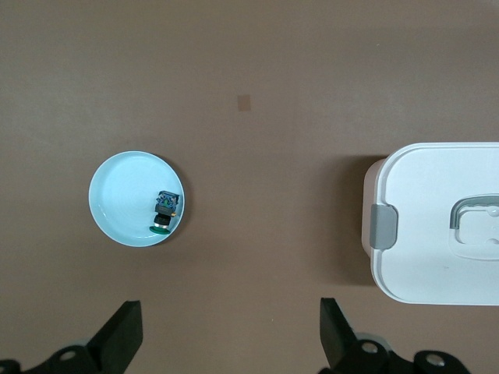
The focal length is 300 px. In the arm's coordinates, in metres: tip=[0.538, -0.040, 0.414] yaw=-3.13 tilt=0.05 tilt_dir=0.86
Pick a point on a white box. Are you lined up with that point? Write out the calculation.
White box: pixel (437, 234)
Where the gripper would land: (254, 194)
Error right in the picture ≈ 0.264 m
Error up in the picture ≈ -0.039 m
Picture right, in the arm's axes = (cos(yaw), sin(yaw)) = (cos(-3.13), sin(-3.13)) = (-1.000, -0.012)
Picture up, in the arm's axes = (-sin(yaw), cos(yaw)) = (0.012, -1.000)
Move = error right × picture right + error up × picture up = 0.264 × (-1.000, -0.012) + (-0.039) × (0.012, -1.000) = (-0.264, 0.036) m
Goal = tip + move = (0.538, -0.040) + (-0.264, 0.036) = (0.274, -0.004) m
Distance to move = √((-0.264)² + 0.036²) = 0.266 m
Lined up (within 0.02 m)? 0.266 ≥ 0.02, so no
